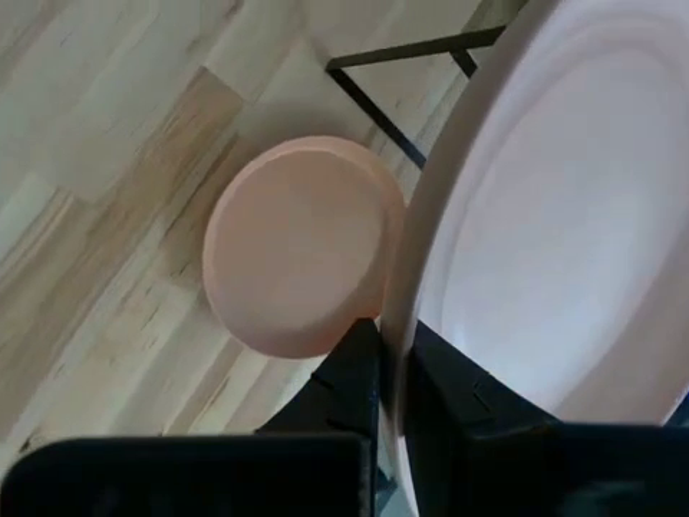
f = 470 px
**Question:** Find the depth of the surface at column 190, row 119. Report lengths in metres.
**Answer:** 0.317 metres

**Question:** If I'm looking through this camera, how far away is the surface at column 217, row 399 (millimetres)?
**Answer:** 389 millimetres

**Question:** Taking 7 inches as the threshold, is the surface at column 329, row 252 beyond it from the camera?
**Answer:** yes

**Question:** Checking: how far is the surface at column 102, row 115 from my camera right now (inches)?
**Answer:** 11.4 inches

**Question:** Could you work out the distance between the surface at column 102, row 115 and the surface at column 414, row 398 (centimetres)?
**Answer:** 28.8 centimetres

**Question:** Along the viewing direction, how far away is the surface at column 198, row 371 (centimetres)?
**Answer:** 37.3 centimetres

